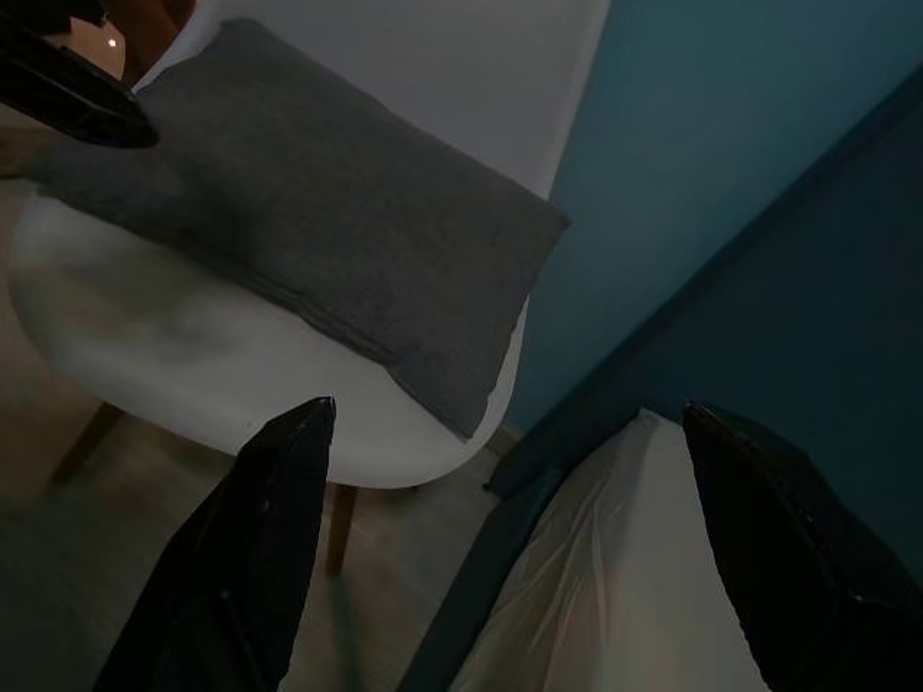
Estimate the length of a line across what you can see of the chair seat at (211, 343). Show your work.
Physical size ≈ 41.1 cm
Endpoints: (13, 297), (503, 413)
Apparent size = √((503 − 13)² + (413 − 297)²) = 504 px
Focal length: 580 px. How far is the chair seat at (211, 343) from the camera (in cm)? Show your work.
Distance from the camera = focal length × physical size / apparent size = 580 × 41.1 / 504 = 47.3 cm
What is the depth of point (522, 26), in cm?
57.6
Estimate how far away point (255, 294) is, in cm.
52.4
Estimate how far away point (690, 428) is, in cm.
10.8
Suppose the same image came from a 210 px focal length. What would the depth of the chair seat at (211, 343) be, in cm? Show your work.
Distance from the camera = focal length × physical size / apparent size = 210 × 41.1 / 504 = 17.1 cm
